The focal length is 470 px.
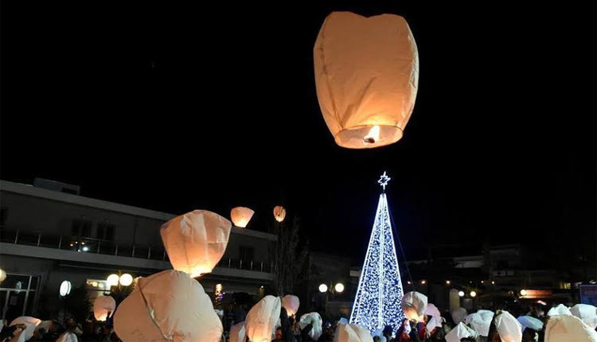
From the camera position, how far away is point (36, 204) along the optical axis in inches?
753

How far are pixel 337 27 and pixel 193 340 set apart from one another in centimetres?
288

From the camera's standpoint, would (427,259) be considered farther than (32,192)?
Yes

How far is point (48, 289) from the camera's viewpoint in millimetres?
18547

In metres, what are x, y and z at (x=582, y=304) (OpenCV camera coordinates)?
(5.50, 2.58, 9.08)

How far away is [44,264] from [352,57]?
1926 centimetres

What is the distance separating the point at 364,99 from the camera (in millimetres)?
3279

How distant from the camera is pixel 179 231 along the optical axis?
20.4 feet

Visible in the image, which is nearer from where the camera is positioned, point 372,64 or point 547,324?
point 372,64

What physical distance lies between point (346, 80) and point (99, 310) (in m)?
11.4

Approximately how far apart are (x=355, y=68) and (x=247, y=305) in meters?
19.5

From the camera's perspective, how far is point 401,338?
432 inches

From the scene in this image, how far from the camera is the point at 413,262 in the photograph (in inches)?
1308

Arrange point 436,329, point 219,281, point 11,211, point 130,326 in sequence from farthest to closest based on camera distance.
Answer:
point 219,281, point 11,211, point 436,329, point 130,326

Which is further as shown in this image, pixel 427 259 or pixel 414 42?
pixel 427 259

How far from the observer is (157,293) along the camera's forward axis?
414 centimetres

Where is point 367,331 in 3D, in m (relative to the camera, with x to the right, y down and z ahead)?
(0.86, 1.99, 5.82)

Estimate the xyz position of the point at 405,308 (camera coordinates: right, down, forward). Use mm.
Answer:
(2726, 3517, 11930)

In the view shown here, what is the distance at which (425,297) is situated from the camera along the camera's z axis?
1191 cm

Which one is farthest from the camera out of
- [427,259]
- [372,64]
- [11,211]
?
[427,259]

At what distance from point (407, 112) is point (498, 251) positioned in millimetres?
29442

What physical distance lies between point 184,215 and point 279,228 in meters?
20.4

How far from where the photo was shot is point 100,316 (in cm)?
1231
